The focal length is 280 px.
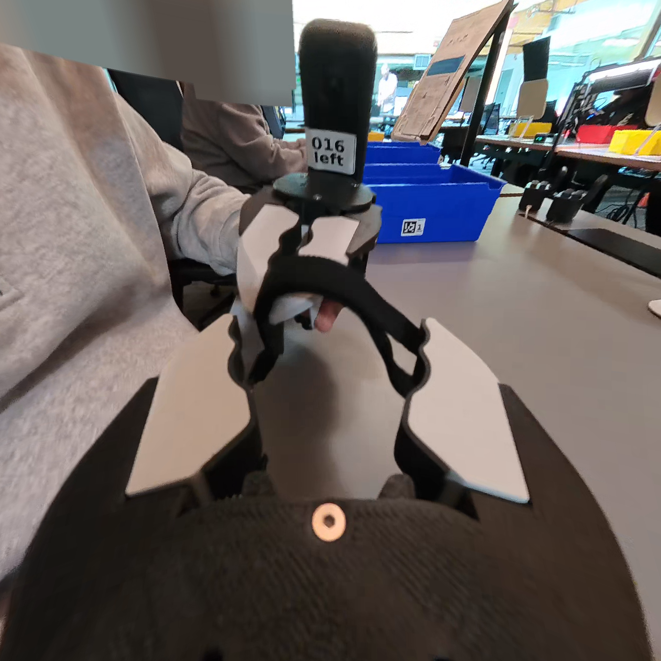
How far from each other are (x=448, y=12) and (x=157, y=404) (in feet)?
23.119

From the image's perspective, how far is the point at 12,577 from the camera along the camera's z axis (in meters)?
0.141

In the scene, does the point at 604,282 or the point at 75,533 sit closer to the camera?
the point at 75,533

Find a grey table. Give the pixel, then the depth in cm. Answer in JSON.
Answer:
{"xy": [518, 322], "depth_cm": 33.2}

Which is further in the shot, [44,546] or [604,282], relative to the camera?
[604,282]

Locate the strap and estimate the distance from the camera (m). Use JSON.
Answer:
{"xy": [322, 272], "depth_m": 0.112}

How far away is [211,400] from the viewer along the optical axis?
0.261ft

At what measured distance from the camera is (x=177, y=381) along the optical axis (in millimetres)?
86

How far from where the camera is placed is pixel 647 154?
5.072 feet

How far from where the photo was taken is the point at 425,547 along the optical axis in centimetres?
4.8

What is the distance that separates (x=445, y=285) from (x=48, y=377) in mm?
427

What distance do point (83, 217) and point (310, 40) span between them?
19.7 centimetres

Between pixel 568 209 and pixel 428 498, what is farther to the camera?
pixel 568 209

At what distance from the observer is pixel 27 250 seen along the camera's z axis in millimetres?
174

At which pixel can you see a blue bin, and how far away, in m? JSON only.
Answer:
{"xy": [429, 203], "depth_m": 0.473}

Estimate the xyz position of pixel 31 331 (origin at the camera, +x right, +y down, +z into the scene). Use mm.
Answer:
(-181, 0, 168)

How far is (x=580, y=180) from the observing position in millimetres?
1750

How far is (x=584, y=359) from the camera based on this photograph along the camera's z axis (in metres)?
0.281

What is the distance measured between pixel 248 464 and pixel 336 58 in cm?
20.7

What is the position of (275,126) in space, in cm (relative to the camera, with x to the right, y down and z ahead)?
(-28.6, -106.2, 144.4)
